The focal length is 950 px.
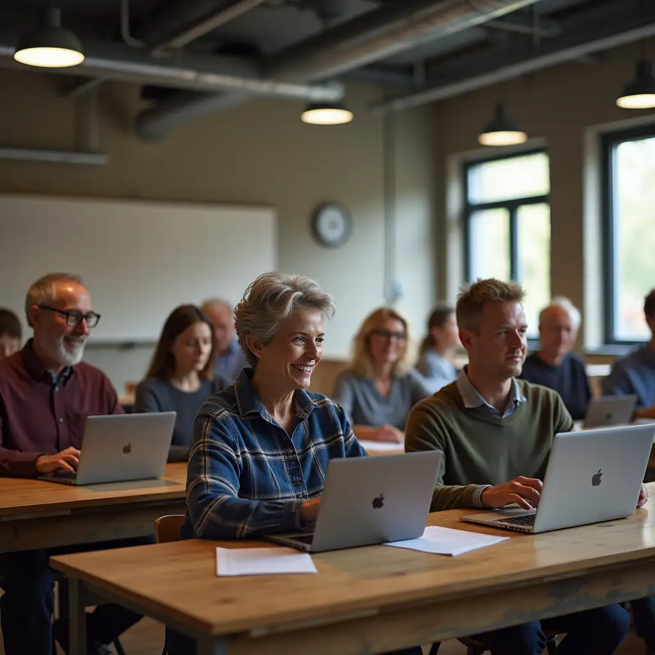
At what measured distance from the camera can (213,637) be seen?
151 cm

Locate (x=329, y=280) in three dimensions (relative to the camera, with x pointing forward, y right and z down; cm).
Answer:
(905, 2, -45)

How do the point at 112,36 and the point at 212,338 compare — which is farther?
the point at 112,36

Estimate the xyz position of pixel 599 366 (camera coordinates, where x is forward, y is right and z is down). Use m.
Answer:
(7.52, 2.15, 0.31)

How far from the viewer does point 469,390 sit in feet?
9.34

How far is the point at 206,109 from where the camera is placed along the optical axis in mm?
7469

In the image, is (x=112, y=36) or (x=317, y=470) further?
(x=112, y=36)

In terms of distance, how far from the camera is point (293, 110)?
888 centimetres

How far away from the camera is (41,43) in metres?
4.67

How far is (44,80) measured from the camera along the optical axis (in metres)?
7.72

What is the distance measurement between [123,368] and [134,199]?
144 centimetres

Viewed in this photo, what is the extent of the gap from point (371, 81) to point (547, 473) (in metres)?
7.61

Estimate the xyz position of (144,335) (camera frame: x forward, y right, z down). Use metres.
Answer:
(8.01, -1.54, 0.07)

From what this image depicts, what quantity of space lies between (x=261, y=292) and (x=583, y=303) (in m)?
6.00

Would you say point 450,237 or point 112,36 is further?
point 450,237

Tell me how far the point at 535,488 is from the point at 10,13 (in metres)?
6.20

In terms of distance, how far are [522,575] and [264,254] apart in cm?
693

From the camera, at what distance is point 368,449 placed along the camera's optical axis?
12.8 feet

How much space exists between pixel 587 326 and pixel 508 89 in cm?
237

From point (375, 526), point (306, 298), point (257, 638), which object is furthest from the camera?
point (306, 298)

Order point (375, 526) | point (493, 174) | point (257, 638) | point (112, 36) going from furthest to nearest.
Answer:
1. point (493, 174)
2. point (112, 36)
3. point (375, 526)
4. point (257, 638)

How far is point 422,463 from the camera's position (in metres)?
2.00

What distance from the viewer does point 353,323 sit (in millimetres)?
9203
